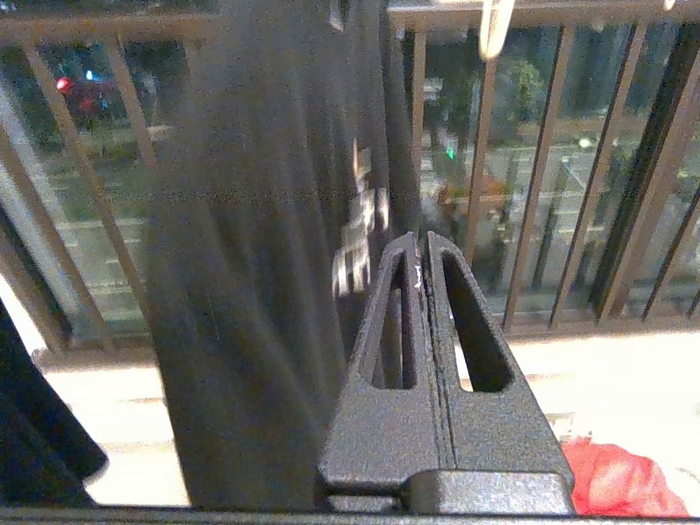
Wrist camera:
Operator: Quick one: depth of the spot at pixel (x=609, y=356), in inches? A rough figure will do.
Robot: 46 inches
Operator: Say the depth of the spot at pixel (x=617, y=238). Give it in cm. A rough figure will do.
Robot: 108 centimetres
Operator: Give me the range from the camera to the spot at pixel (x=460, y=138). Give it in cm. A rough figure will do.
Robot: 92 centimetres
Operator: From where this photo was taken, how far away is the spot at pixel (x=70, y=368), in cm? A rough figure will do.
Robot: 141 centimetres
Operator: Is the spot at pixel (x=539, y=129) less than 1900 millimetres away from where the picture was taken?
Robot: yes
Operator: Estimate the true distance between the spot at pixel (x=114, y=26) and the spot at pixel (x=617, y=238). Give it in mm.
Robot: 1117 millimetres
